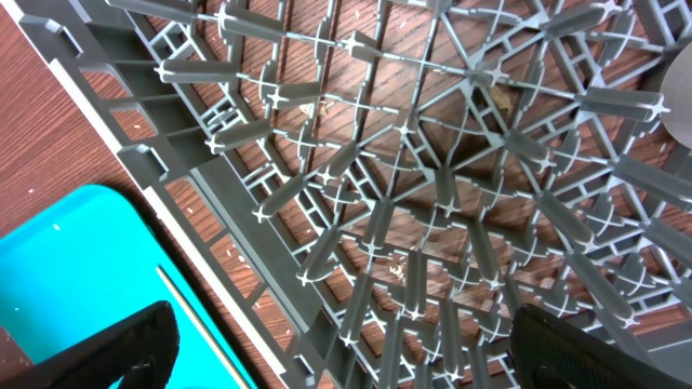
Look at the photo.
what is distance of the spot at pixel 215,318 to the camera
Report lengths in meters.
0.387 meters.
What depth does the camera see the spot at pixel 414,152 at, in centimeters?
26.8 centimeters.
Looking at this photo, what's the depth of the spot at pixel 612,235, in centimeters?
25.5 centimeters.
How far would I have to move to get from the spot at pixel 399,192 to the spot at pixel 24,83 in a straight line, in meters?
0.389 meters.
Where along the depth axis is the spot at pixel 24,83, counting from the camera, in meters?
0.351 meters.
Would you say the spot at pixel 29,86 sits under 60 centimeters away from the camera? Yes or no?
Yes.
